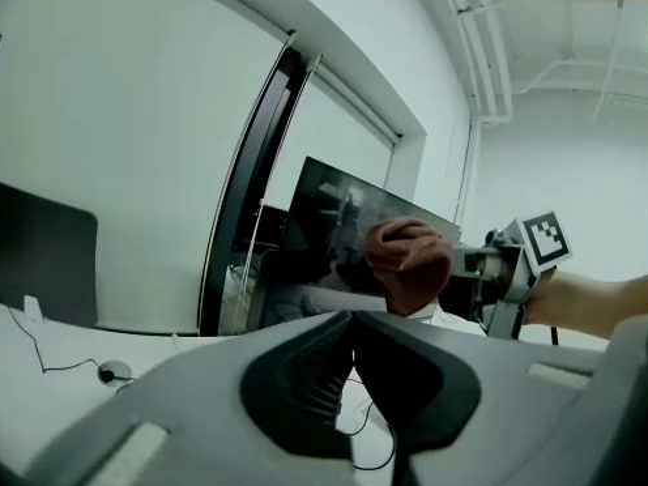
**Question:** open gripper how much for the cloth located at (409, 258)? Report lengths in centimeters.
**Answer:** Maybe 9.3 cm.

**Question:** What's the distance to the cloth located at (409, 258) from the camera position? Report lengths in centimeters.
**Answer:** Approximately 20.8 cm.

